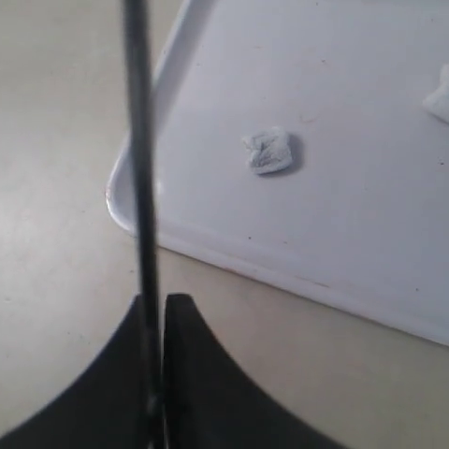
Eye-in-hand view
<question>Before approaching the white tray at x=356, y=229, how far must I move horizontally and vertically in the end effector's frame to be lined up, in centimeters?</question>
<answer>right 9.8, down 2.1</answer>
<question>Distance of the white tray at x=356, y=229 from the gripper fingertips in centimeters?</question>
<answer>14.9</answer>
